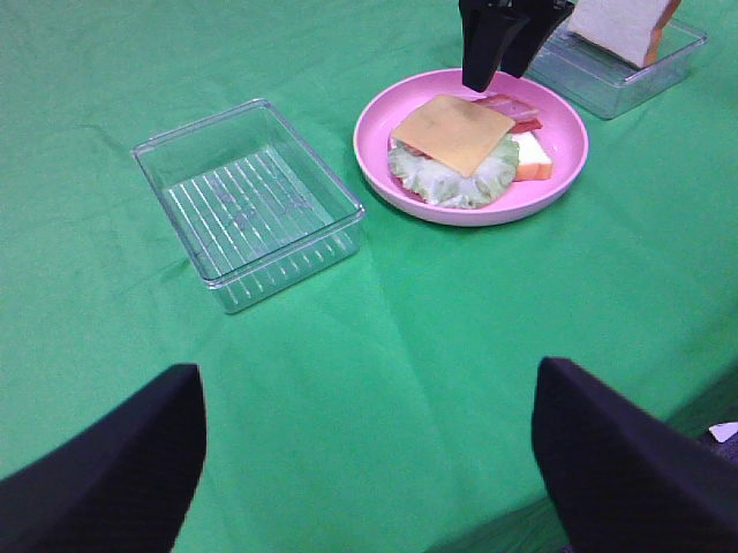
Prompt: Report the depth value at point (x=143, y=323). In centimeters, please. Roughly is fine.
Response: Depth: 44 centimeters.

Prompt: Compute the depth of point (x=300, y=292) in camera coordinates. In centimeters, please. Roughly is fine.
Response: Looks like 45 centimeters.

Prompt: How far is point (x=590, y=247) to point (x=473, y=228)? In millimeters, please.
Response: Somewhere around 95 millimeters.

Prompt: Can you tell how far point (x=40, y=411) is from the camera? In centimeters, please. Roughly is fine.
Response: Depth: 40 centimeters.

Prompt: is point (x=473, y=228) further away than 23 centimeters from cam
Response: Yes

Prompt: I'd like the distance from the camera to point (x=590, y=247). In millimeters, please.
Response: It's about 465 millimeters away.

